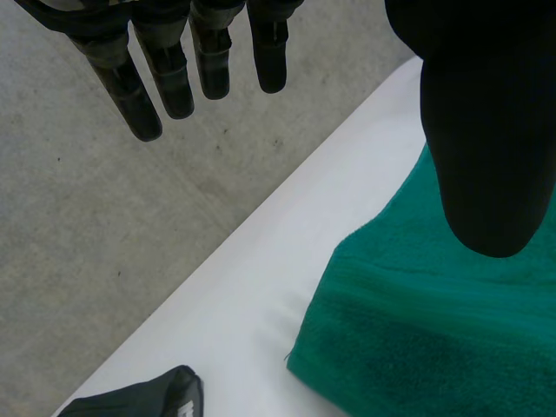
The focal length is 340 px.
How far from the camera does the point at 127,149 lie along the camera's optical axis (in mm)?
638

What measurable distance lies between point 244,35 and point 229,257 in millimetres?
479

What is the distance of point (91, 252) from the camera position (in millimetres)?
616

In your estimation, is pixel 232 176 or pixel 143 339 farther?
pixel 232 176

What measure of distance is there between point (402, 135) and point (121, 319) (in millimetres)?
592

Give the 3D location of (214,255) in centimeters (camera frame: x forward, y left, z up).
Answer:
(68.4, 13.0, -8.9)

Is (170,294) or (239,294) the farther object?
(170,294)

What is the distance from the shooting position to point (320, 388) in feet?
0.788

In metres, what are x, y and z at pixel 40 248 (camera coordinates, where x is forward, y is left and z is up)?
(0.582, 0.411, -0.065)

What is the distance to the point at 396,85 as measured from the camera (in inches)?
30.19

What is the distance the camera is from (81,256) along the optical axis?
1.996 ft

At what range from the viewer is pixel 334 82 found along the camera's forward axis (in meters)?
0.831

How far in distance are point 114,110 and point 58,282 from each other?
12.76 inches

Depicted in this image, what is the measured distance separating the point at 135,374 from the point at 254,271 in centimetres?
22.6

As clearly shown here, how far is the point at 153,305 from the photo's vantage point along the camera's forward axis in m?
0.662

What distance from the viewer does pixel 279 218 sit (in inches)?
23.11

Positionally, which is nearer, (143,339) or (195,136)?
(143,339)

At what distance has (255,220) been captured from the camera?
680mm

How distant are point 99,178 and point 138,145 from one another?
0.093 metres

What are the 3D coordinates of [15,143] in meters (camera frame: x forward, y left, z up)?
(0.564, 0.440, 0.113)

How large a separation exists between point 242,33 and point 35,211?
53.3 cm

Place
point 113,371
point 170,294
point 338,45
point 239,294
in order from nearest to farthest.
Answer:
point 239,294, point 113,371, point 170,294, point 338,45

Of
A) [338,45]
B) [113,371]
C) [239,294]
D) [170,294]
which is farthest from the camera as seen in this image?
[338,45]
